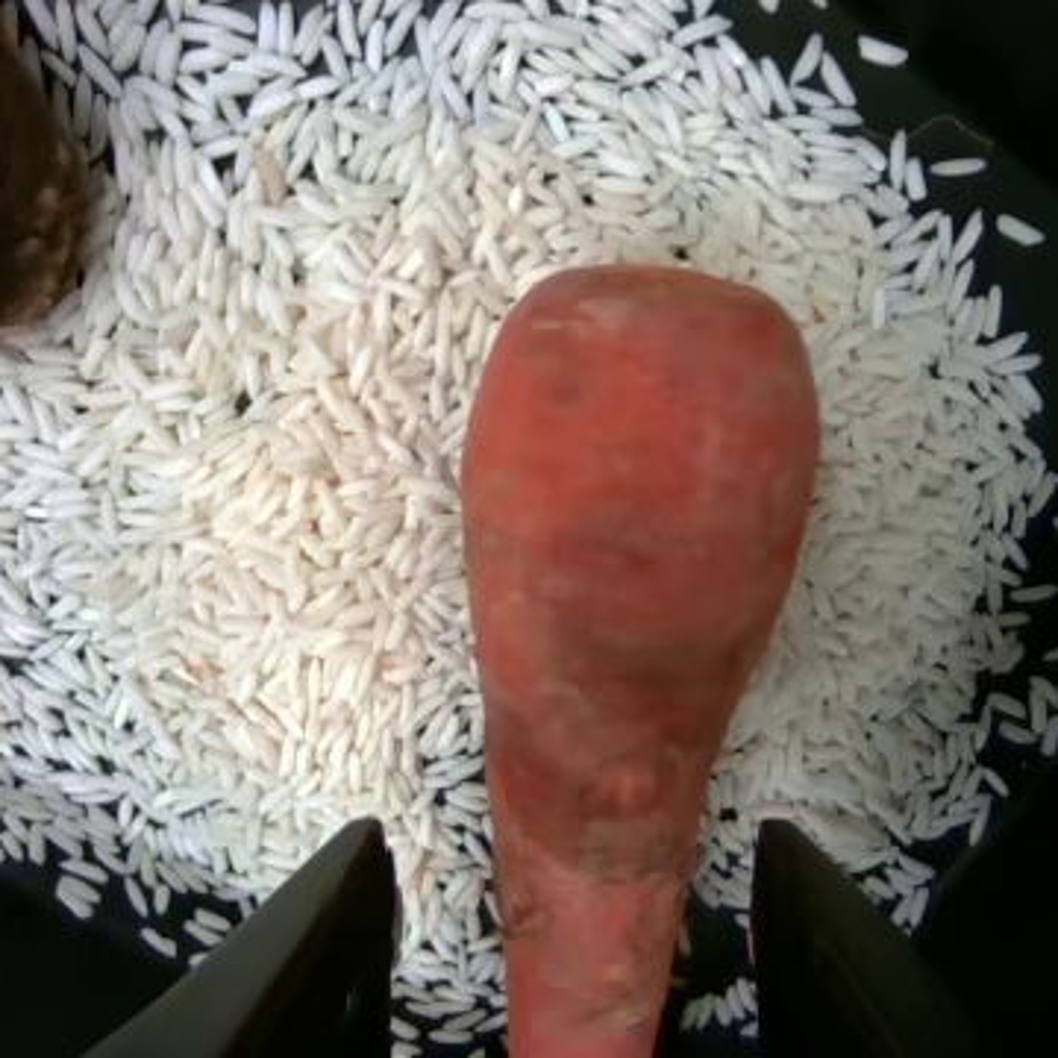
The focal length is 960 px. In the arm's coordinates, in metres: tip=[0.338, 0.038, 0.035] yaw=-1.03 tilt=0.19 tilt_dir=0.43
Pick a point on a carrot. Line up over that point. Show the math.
Carrot: pixel (642, 459)
Spot straight below the gripper: (569, 791)
Offset right in the image ~ 0.007 m
Offset up in the image ~ 0.039 m
Image right, in the arm's axes = (cos(yaw), sin(yaw)) = (cos(-1.03), sin(-1.03)) = (0.515, -0.857)
Image up, in the arm's axes = (-sin(yaw), cos(yaw)) = (0.857, 0.515)
Move = offset right * image right + offset up * image up = 0.007 * (0.515, -0.857) + 0.039 * (0.857, 0.515) = (0.037, 0.014) m
Target = tip + move = (0.338, 0.038) + (0.037, 0.014) = (0.375, 0.052) m
Distance to move = sqrt(0.037**2 + 0.014**2) = 0.040 m
Already lined up (within 0.02 m)? 0.040 >= 0.02, so no
